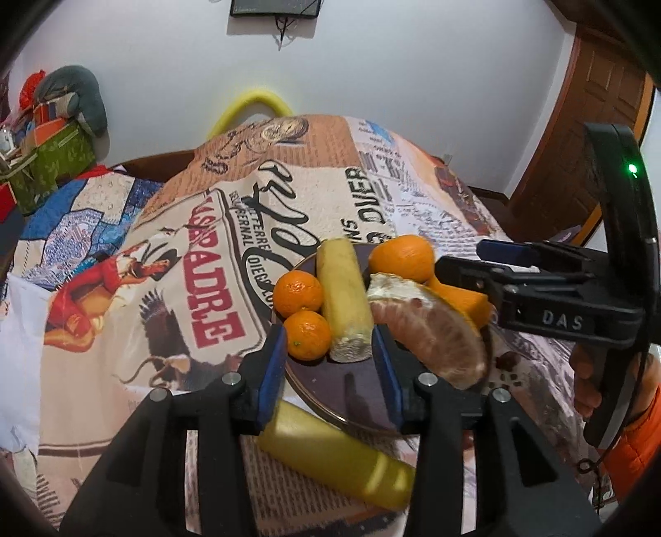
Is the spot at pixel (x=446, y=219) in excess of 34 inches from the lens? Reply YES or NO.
NO

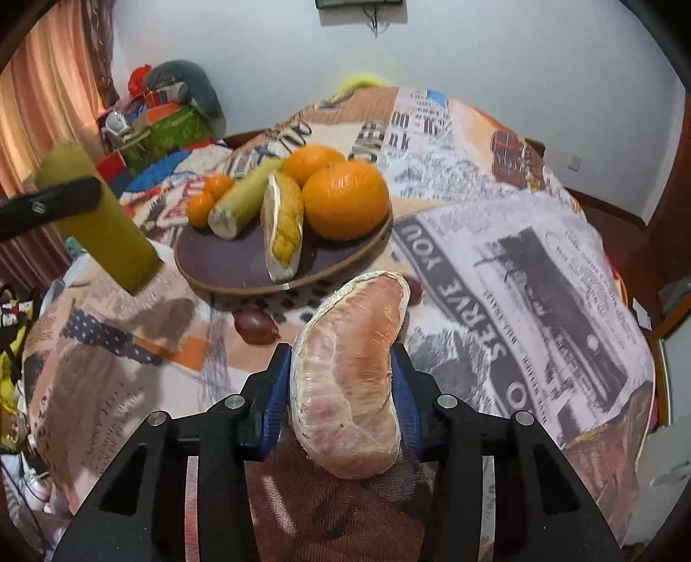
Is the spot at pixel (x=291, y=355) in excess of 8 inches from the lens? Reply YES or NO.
NO

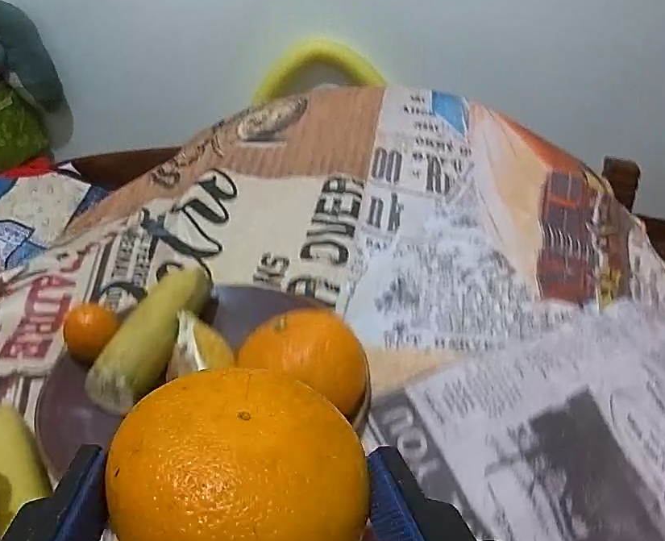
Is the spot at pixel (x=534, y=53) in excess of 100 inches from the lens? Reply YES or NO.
NO

